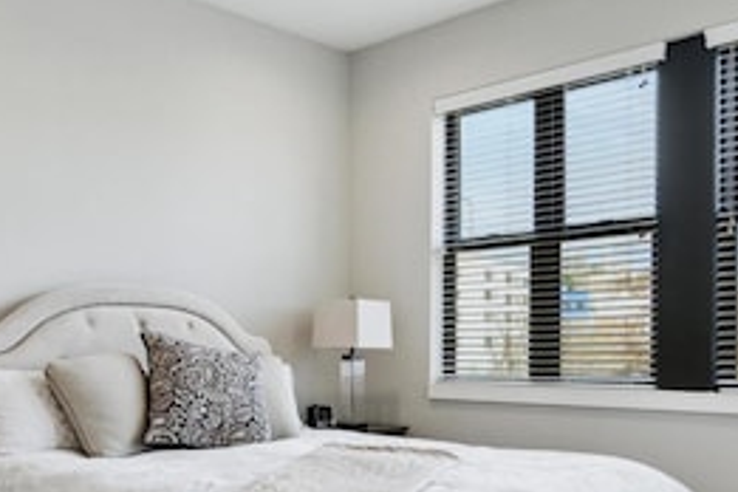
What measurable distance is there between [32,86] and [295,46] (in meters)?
1.66

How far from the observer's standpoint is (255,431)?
3.38 meters

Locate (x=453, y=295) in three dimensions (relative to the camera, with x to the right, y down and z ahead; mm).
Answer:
(428, 274, 4685)

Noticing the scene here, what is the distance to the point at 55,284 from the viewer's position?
11.8 feet

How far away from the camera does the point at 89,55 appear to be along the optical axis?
152 inches

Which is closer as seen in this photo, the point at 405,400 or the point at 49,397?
the point at 49,397

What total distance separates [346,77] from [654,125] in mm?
1834

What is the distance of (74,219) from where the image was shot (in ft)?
12.2

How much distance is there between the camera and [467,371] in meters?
4.59

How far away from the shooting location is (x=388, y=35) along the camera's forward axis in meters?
4.98

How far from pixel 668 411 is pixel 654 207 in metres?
0.88

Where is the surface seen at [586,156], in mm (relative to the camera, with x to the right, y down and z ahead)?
(981, -389, 4290)

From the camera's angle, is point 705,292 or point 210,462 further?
point 705,292

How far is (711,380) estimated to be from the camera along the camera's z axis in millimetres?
3730

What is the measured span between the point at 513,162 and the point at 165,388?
86.6 inches

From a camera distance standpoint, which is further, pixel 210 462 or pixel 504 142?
pixel 504 142

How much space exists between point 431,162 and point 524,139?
50cm

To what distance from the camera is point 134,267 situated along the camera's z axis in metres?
3.94

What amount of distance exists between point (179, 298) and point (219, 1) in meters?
1.50

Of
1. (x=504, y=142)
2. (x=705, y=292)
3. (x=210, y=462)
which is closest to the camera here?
(x=210, y=462)

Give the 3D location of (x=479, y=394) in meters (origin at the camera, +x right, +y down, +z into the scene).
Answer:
(0.54, 0.75, 4.41)

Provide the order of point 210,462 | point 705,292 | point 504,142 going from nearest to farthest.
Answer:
point 210,462
point 705,292
point 504,142

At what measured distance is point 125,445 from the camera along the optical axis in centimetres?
306
